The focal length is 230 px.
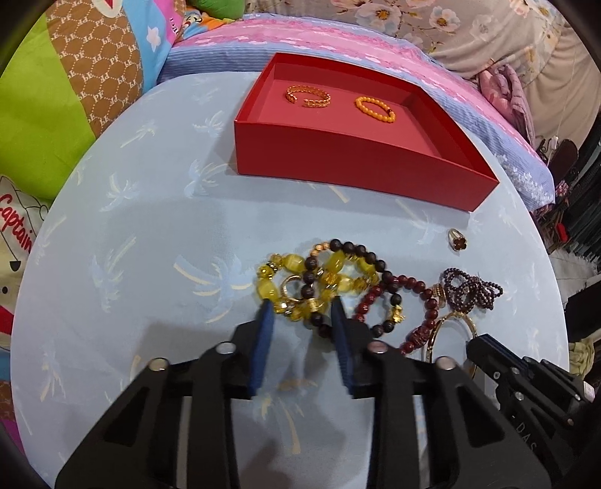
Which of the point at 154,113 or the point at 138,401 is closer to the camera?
the point at 138,401

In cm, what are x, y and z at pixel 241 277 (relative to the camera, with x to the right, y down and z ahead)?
(-3.5, 1.9, 13.4)

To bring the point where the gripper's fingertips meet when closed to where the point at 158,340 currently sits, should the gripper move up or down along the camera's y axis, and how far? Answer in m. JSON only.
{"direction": "down", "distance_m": 0.020}

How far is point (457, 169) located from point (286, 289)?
0.165 meters

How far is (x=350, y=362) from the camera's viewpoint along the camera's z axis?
0.234 feet

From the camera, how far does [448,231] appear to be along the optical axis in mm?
180

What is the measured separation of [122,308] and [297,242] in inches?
4.91

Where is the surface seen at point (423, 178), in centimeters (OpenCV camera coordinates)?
(10.1, -5.4, 16.7)

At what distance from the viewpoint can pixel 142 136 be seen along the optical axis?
0.191 meters

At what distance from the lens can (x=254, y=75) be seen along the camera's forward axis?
0.304 m

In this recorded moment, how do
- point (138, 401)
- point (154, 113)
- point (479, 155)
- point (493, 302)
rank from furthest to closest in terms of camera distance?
point (154, 113) > point (479, 155) > point (493, 302) > point (138, 401)

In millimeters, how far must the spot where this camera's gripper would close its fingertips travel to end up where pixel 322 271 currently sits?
23

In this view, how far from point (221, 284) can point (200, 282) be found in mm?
13

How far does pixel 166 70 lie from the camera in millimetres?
313

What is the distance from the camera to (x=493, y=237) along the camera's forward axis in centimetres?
19.0

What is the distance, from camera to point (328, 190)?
0.180 m

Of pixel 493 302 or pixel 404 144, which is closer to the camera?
pixel 493 302

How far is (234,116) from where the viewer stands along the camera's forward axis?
223 millimetres

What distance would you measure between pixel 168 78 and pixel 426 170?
0.502 meters

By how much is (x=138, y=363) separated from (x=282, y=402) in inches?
3.37

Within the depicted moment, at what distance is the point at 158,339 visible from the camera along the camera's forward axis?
106 mm

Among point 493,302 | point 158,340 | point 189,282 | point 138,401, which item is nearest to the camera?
point 138,401

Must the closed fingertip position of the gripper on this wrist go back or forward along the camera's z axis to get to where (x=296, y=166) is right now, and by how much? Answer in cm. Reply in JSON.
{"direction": "forward", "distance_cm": 3.6}

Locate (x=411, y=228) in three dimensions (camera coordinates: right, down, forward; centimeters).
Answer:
(9.1, -1.3, 17.3)

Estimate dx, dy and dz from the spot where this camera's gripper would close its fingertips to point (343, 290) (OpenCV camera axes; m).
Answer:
(0.026, -0.007, 0.005)

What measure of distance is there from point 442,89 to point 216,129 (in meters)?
0.556

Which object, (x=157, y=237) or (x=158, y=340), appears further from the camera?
(x=157, y=237)
